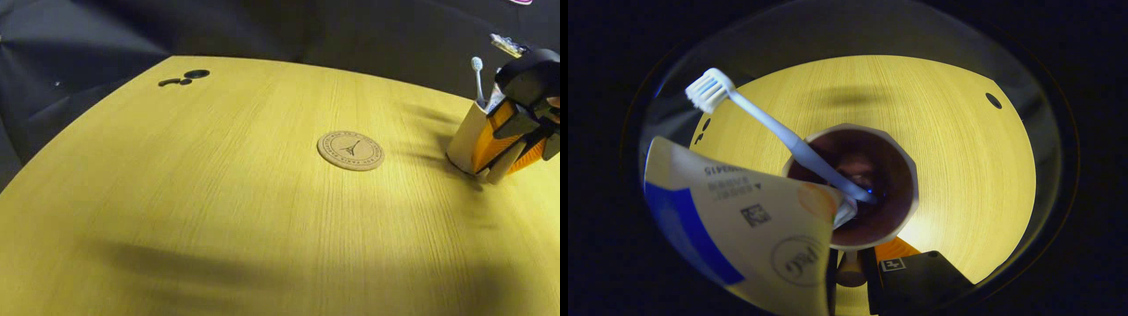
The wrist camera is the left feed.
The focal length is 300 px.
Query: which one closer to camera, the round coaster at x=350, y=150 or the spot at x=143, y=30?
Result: the round coaster at x=350, y=150
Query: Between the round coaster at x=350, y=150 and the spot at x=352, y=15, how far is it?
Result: 366 mm
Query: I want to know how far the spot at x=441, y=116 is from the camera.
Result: 508 mm
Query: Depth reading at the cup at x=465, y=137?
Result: 348 mm
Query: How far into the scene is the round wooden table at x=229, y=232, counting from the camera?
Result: 260 mm
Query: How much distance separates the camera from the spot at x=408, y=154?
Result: 386 mm
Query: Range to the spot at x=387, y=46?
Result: 575 mm
